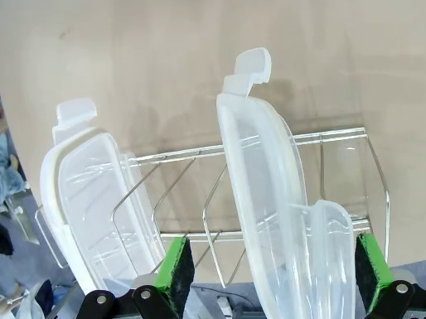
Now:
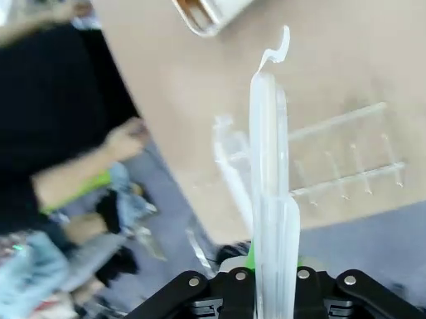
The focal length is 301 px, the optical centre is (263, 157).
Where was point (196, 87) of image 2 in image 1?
[62, 46]
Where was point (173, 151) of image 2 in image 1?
[23, 139]
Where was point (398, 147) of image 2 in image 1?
[363, 198]
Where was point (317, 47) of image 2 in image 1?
[272, 11]
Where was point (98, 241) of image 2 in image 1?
out of view
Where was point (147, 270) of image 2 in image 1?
[20, 252]
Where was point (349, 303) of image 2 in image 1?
on the gripper
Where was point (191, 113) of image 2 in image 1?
[49, 87]
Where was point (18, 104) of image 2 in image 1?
out of view
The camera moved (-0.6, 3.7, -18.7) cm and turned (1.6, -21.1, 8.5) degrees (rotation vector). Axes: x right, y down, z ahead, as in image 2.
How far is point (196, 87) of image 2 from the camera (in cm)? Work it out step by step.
Match in image 1: (62, 46)
Lens distortion: too large to triangulate
Depth ~ 50.8 cm
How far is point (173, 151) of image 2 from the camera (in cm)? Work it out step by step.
Match in image 1: (23, 139)
Lens distortion: too large to triangulate
Depth ~ 59.7 cm
